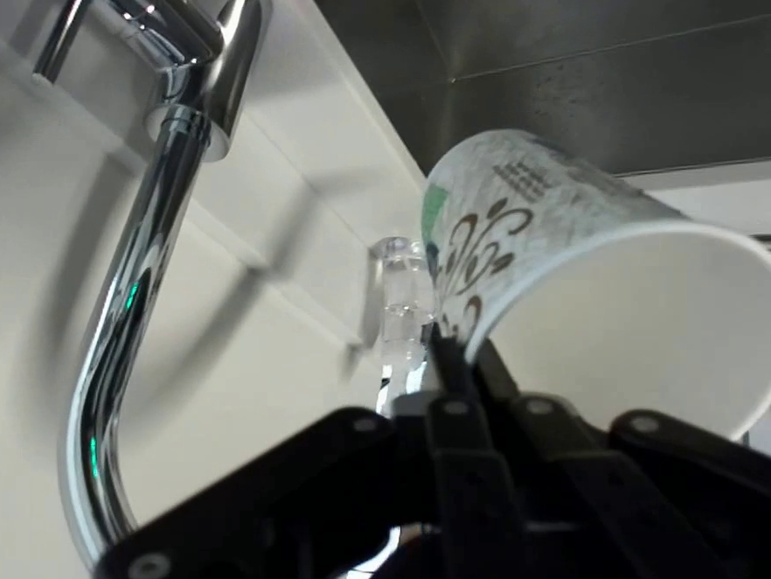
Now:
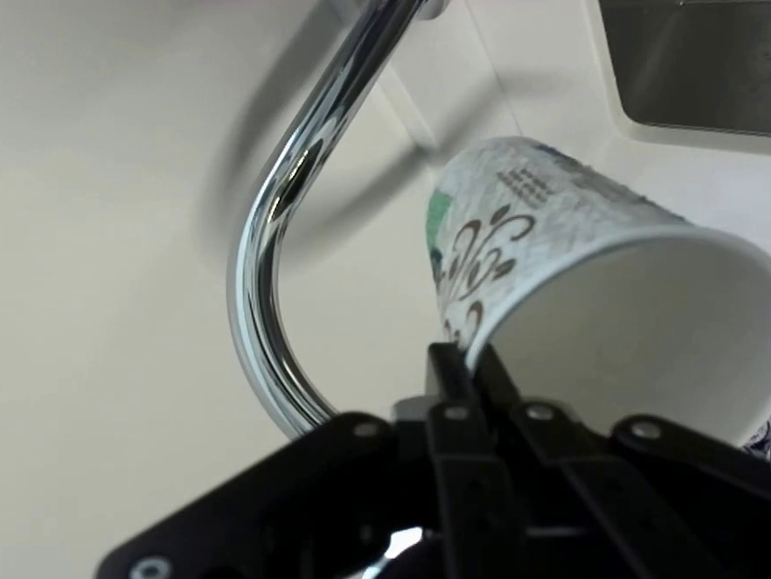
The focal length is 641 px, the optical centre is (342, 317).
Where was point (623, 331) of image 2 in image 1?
hidden
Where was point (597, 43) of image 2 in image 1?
[389, 136]
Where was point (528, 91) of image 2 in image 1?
[342, 189]
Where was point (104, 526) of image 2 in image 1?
out of view
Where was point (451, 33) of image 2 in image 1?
[250, 157]
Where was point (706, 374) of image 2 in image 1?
hidden
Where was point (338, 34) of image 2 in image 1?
[132, 188]
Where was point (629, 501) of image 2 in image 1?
on the gripper
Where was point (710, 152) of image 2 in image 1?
hidden
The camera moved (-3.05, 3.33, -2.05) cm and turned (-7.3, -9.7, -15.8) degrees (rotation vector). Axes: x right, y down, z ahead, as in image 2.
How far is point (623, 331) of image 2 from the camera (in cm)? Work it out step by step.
In image 1: hidden, so can't triangulate
Estimated depth ≈ 20.5 cm
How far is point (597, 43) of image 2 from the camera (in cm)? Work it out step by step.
In image 1: (389, 136)
Lens distortion: small
Without the rotation = (389, 136) rotated by (7.3, 9.7, 15.8) degrees = (568, 74)
Disparity in y = 74 - 43 = 31 px
Pixels from centre = 74 - 317 = -243 px
Depth = (focal length · move down - pixels from centre · move ahead) / disparity = (641 · 3.33 - (-243) · (-2.05)) / 31 = (2134.53 - 498.15) / 31 = 1636.38 / 31 = 52.8 cm
